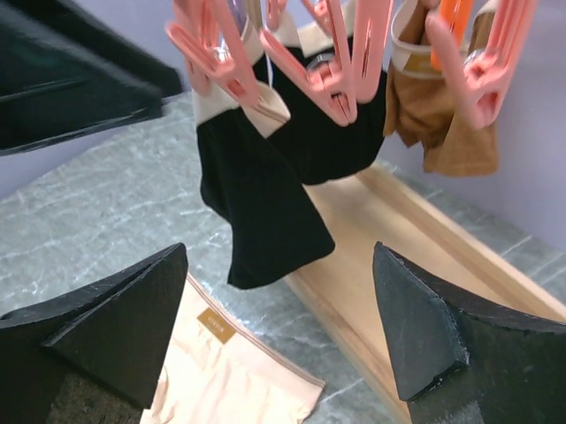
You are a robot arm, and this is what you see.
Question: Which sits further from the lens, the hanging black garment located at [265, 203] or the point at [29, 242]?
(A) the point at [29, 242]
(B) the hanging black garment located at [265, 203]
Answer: (A)

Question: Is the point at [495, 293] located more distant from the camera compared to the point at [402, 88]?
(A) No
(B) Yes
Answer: (B)

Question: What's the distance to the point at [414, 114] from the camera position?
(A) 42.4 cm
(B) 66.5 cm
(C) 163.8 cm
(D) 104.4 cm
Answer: (A)

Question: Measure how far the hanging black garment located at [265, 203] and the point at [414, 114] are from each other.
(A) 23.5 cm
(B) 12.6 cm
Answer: (A)

